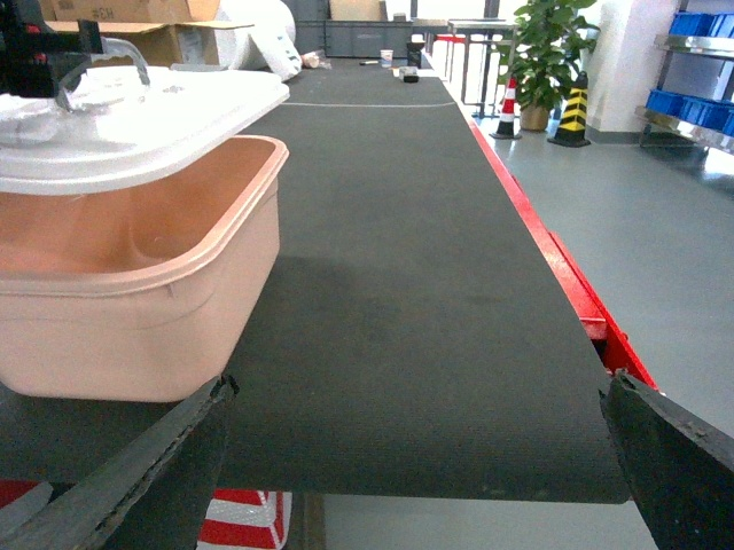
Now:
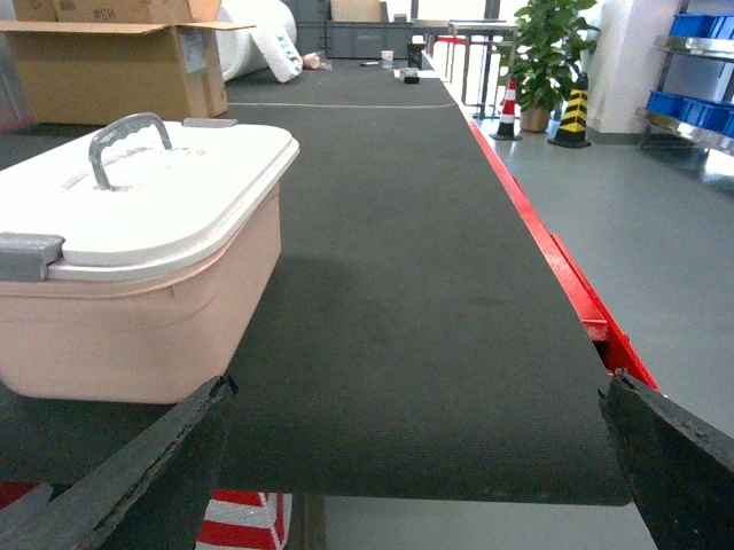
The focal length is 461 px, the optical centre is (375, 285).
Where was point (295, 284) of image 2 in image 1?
[294, 283]
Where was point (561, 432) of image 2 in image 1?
[560, 430]
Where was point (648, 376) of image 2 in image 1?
[647, 375]
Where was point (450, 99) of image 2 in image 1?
[449, 98]
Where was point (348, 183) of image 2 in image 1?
[347, 182]
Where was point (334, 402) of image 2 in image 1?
[333, 401]
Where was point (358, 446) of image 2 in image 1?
[357, 444]
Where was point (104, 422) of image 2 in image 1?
[103, 421]
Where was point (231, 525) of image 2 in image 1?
[230, 524]
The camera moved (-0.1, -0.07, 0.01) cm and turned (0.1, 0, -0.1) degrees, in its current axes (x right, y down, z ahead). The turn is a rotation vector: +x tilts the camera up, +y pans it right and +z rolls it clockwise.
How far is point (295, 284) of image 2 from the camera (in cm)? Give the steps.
Match in image 1: (294, 283)
Lens distortion: small
Without the rotation = (294, 283) rotated by (-0.1, 0, 0.1) degrees = (294, 284)
Shift in x = 294 − 295 = -1 px, too small to triangulate
Depth ≈ 55.9 cm
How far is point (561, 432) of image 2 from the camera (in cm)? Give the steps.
Match in image 1: (560, 430)
Lens distortion: small
Without the rotation = (560, 430) rotated by (-0.1, 0, 0.1) degrees = (560, 431)
Shift in x = 560 − 561 = -1 px, too small to triangulate
Depth ≈ 38.0 cm
